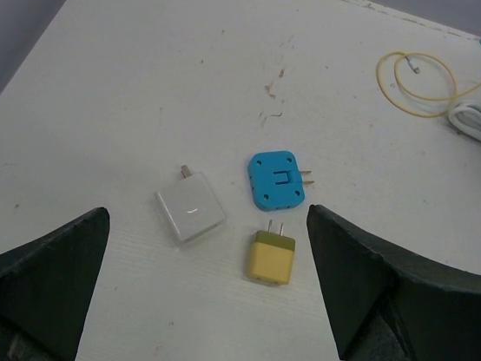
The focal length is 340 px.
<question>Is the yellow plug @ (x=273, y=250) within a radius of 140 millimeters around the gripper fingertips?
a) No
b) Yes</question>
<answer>a) No</answer>
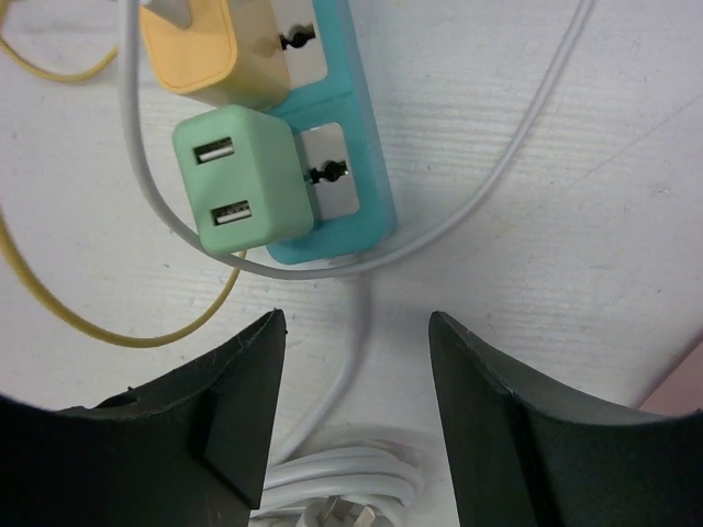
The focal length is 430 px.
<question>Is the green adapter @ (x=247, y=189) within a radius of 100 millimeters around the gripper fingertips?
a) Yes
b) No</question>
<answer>a) Yes</answer>
